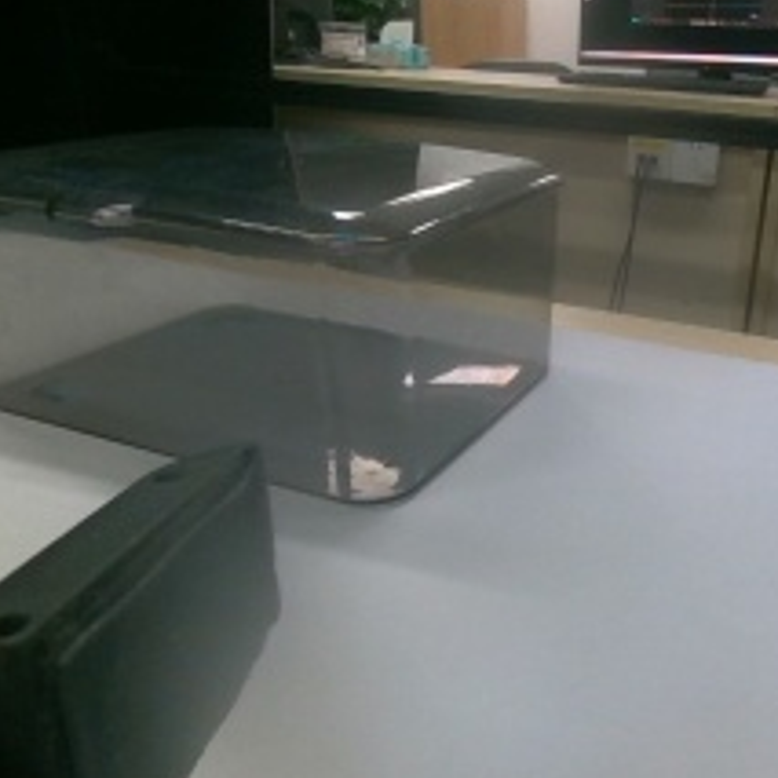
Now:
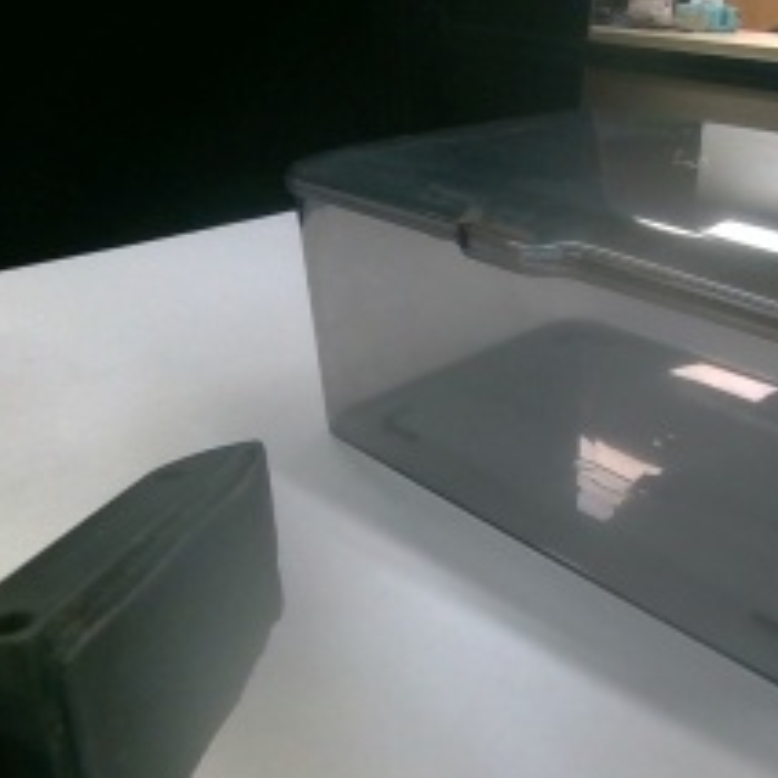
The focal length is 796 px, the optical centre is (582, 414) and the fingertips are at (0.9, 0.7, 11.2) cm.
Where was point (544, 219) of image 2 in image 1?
[113, 192]
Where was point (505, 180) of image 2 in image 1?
[95, 171]
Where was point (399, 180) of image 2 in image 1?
out of view
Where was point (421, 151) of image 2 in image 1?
[30, 157]
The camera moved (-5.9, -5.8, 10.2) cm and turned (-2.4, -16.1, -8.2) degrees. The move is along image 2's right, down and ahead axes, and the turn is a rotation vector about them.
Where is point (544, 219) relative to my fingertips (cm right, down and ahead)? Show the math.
In image 1: (113, 192)
Lens distortion: small
Corrected for the turn = (113, 192) rotated by (2.4, 16.1, 8.2) degrees = (407, 138)
Parallax in x = 407 - 544 = -137 px
Pixels from centre = 407 - 582 = -175 px
Depth = (focal length · move right - pixels from centre · move ahead) / parallax = (796 · (-5.9) - (-175) · 10.2) / (-137) = (-4696.4 - (-1785)) / (-137) = -2911.4 / (-137) = 21.3 cm
Right of the camera = (x - centre x) · depth / focal length = (544 - 582) · 21.3 / 796 = -1.0 cm
Down from the camera = (y - centre y) · depth / focal length = (219 - 414) · 21.3 / 796 = -5.2 cm
Offset = (right, down, depth) - fingertips = (-1.0, -5.2, 21.3) - (0.9, 0.7, 11.2) = (-1.9, -5.9, 10.1) cm
Between the fingers? no
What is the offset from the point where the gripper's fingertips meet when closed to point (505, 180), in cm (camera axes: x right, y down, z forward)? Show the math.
In image 1: (95, 171)
Lens distortion: small
Corrected for the turn = (95, 171) rotated by (2.4, 16.1, 8.2) degrees = (394, 118)
Parallax in x = 394 - 505 = -111 px
Pixels from centre = 394 - 582 = -188 px
Depth = (focal length · move right - pixels from centre · move ahead) / parallax = (796 · (-5.9) - (-188) · 10.2) / (-111) = (-4696.4 - (-1917.6)) / (-111) = -2778.8 / (-111) = 25.0 cm
Right of the camera = (x - centre x) · depth / focal length = (505 - 582) · 25.0 / 796 = -2.4 cm
Down from the camera = (y - centre y) · depth / focal length = (180 - 414) · 25.0 / 796 = -7.3 cm
Offset = (right, down, depth) - fingertips = (-2.4, -7.3, 25.0) - (0.9, 0.7, 11.2) = (-3.3, -8.0, 13.8) cm
Between the fingers? no
